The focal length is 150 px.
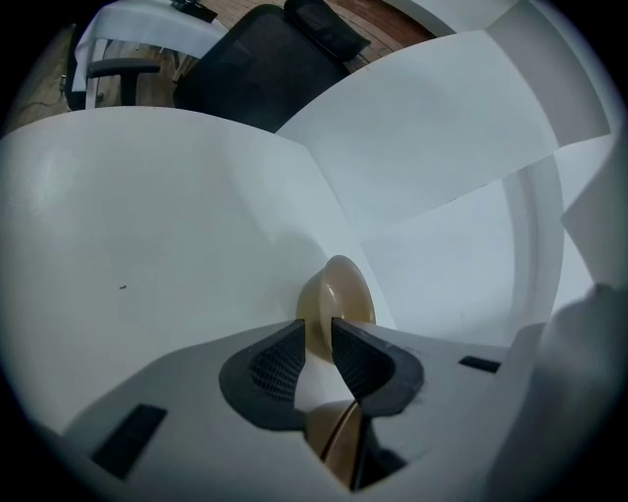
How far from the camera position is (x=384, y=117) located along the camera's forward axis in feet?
0.82

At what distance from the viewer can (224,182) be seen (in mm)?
119

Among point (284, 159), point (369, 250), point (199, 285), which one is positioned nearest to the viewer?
point (199, 285)

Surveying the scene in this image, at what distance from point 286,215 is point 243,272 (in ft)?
0.31

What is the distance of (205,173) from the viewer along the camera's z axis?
104mm

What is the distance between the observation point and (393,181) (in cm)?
29.5

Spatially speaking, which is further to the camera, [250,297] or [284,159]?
[284,159]

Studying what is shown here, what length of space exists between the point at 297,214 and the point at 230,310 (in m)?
0.15

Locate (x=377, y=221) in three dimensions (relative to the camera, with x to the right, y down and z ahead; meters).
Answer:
(0.151, -0.065, 0.341)

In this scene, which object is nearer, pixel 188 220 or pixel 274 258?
pixel 188 220

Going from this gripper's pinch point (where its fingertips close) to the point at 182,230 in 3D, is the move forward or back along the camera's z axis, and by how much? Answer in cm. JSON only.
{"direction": "back", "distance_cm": 3.0}

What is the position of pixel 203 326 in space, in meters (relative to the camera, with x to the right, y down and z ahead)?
(-0.069, 0.049, 0.072)

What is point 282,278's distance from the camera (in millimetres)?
139

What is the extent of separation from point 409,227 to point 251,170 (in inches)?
14.80

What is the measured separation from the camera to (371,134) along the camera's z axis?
0.28 metres

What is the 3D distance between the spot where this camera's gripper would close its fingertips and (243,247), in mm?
87

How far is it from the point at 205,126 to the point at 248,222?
0.12m

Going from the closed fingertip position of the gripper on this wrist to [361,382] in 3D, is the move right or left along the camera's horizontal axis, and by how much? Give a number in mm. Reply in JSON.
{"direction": "right", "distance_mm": 18}

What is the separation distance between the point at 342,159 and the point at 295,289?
0.32 meters

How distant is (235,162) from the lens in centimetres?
13.7

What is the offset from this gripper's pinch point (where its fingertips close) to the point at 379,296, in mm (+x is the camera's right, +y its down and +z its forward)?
(166, 80, 264)

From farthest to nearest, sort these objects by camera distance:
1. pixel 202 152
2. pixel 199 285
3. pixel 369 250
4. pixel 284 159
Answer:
pixel 369 250 > pixel 284 159 > pixel 202 152 > pixel 199 285

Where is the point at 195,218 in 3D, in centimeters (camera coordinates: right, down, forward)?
(-8.8, -2.2, 9.0)

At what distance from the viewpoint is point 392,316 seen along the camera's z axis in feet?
1.53

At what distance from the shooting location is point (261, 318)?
107 mm

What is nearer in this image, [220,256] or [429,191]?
[220,256]
